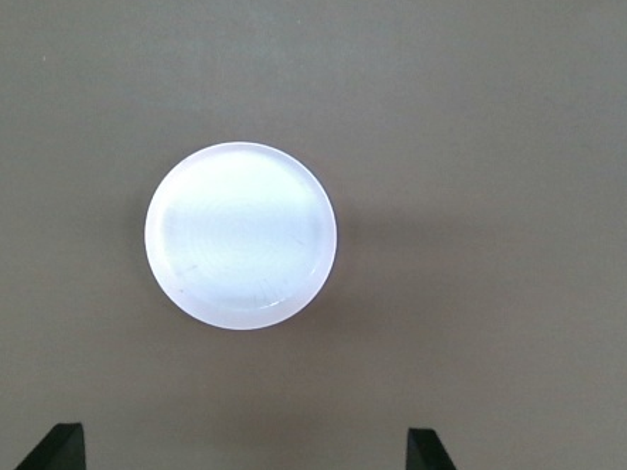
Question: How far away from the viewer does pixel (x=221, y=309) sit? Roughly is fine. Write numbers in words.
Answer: Twenty-two inches

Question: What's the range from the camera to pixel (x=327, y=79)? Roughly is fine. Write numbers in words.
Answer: Twenty inches

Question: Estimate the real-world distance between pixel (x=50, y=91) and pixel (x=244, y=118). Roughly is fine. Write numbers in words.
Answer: Seven inches

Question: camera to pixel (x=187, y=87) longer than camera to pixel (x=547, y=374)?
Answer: Nope

